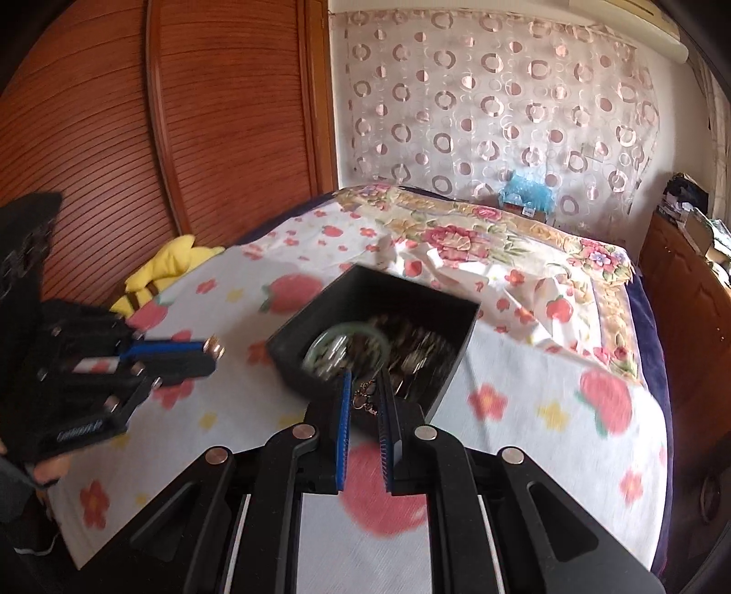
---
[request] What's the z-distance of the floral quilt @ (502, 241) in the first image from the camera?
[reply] about 98.6 centimeters
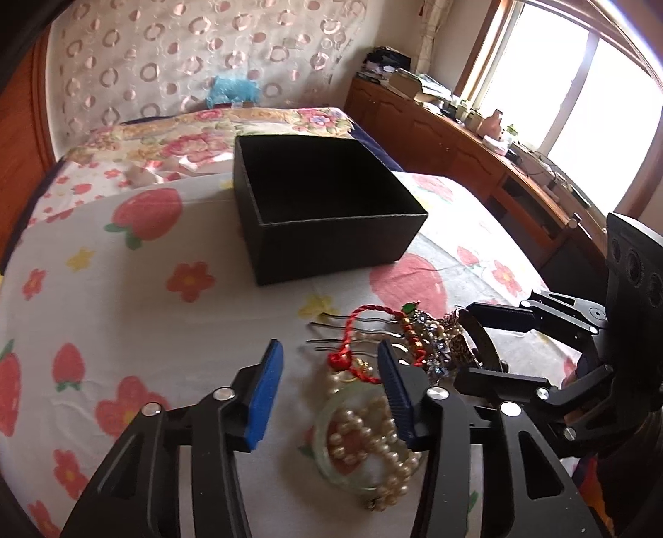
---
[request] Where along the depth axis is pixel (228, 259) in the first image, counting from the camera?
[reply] about 41.9 centimeters
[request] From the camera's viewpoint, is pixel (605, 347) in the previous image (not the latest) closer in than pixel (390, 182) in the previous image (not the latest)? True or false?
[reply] true
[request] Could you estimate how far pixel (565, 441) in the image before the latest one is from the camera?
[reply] about 17.2 centimeters
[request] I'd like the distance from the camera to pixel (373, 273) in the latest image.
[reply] about 20.7 centimeters
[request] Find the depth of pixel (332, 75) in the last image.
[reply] about 156.5 centimeters
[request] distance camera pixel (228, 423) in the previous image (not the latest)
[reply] about 20.7 centimeters
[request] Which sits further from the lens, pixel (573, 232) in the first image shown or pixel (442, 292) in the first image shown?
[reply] pixel (573, 232) in the first image shown
